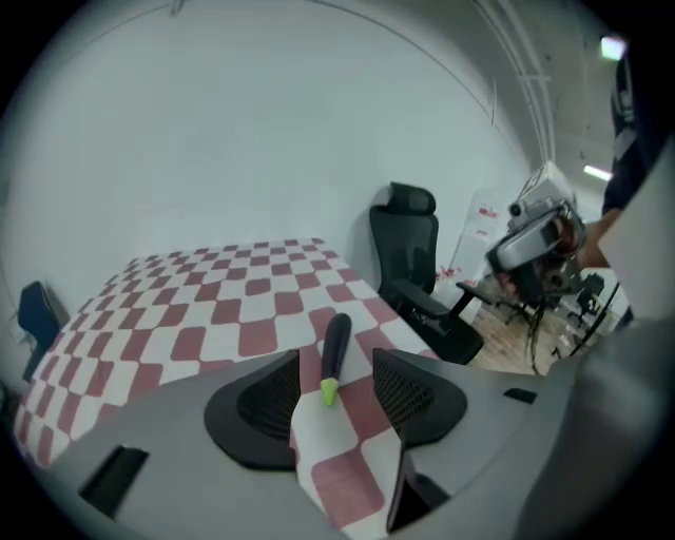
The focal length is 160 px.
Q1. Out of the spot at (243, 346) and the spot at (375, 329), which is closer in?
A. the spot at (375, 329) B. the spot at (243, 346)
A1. B

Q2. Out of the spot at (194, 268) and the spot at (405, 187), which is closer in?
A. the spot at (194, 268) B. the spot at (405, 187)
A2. A

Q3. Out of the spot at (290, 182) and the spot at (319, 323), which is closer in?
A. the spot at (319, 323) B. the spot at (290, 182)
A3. A

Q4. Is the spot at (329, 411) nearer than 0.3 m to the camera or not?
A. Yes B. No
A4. A

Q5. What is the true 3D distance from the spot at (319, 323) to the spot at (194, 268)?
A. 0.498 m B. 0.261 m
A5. A

